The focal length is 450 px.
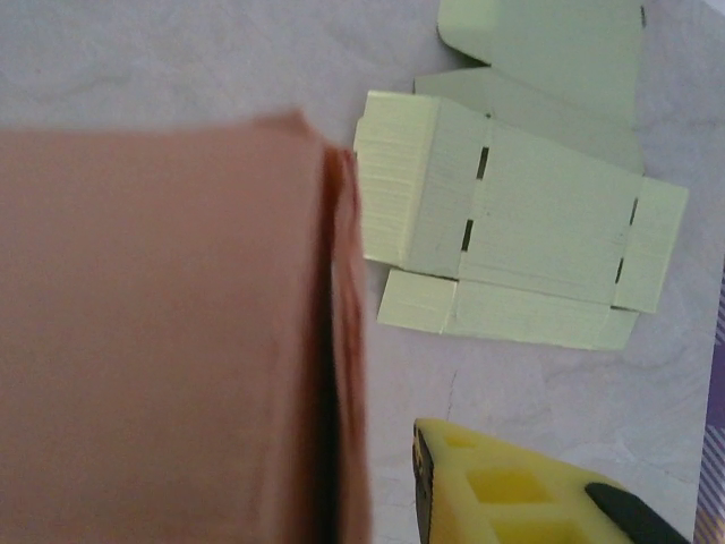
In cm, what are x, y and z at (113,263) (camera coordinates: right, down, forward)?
(-10.1, -0.4, 18.4)

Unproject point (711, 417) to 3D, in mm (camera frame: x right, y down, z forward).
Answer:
(335, 136, 417)

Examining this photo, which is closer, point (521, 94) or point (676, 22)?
point (521, 94)

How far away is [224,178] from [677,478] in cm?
45.6

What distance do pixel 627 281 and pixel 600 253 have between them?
0.125 ft

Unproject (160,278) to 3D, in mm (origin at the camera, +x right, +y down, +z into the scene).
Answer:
(-82, 2, 184)

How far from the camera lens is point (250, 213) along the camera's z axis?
0.663ft

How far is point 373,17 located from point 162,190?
173 mm

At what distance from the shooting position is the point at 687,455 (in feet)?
1.313

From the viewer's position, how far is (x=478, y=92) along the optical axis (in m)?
0.274

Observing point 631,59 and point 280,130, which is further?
point 631,59

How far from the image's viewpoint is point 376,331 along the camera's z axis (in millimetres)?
274

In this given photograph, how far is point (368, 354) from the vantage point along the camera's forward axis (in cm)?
27.3

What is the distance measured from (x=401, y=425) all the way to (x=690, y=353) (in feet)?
0.999

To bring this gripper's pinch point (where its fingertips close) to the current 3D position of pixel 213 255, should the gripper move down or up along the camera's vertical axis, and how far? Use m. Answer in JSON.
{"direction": "up", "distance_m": 0.043}

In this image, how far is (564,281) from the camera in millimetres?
312

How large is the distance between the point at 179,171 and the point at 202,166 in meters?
0.011

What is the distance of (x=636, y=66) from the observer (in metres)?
0.354

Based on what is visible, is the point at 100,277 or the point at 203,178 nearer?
the point at 100,277

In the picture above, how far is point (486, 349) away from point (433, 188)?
12.3 centimetres

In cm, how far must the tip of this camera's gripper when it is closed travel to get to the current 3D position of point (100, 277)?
14.1

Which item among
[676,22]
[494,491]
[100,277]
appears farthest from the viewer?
[676,22]

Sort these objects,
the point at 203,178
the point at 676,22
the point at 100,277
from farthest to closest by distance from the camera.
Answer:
1. the point at 676,22
2. the point at 203,178
3. the point at 100,277

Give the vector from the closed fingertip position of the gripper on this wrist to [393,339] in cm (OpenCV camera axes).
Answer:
(2.1, 0.6, 18.6)

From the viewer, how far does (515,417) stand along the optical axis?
1.047ft

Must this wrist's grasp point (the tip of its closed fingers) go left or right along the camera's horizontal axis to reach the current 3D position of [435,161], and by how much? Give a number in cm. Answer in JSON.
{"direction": "right", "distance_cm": 4.3}

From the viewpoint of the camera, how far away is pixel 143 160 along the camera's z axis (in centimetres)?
21.5
